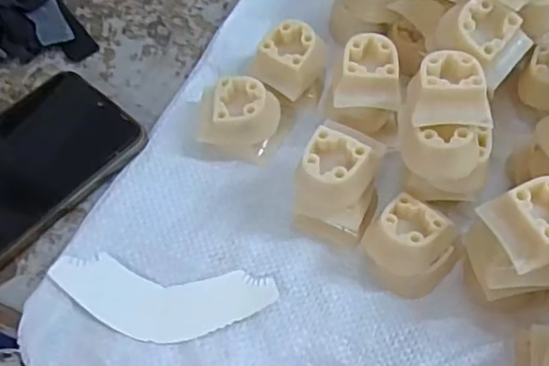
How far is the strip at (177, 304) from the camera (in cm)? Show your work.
Edge pixels: (47, 272), (276, 301)
Real size: about 12.0 cm
Apparent size = sqrt((276 - 47)^2 + (301 - 272)^2) = 231 px
Focal length: about 590 px
Depth = focal length * real size / apparent size = 590 * 12.0 / 231 = 30.6 cm
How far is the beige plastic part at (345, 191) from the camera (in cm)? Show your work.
Edge pixels: (356, 132), (318, 236)
Real size: about 5.9 cm
Apparent size = sqrt((356 - 318)^2 + (236 - 132)^2) = 111 px
Depth = focal length * real size / apparent size = 590 * 5.9 / 111 = 31.4 cm
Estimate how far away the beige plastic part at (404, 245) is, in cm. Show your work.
Edge pixels: (442, 213), (379, 282)
Real size: about 4.9 cm
Apparent size = sqrt((442 - 379)^2 + (282 - 213)^2) = 93 px
Depth = focal length * real size / apparent size = 590 * 4.9 / 93 = 31.1 cm
